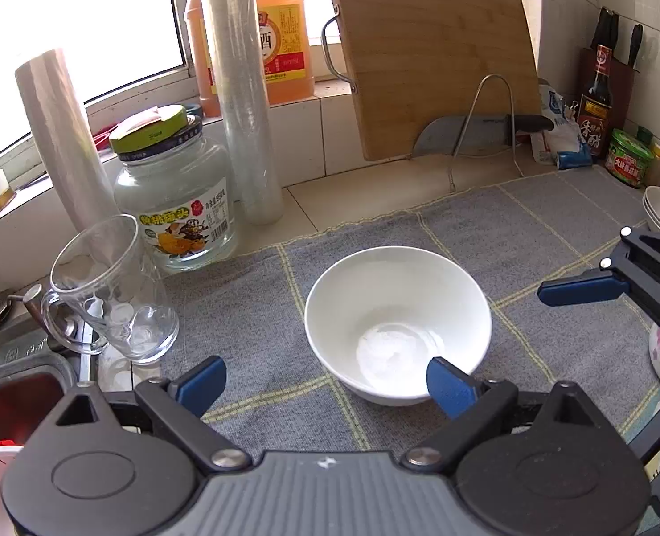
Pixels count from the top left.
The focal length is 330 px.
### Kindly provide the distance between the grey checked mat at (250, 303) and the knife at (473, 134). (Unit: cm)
Straight line: 33.2 centimeters.

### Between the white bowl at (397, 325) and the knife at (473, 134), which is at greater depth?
The knife is the farther one.

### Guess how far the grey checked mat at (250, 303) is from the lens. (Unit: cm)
The depth is 26.7 centimeters.

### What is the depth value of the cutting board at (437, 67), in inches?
Looks like 12.7 inches.

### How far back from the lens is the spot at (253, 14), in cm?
22.3 centimeters.

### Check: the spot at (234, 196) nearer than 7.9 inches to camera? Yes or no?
no

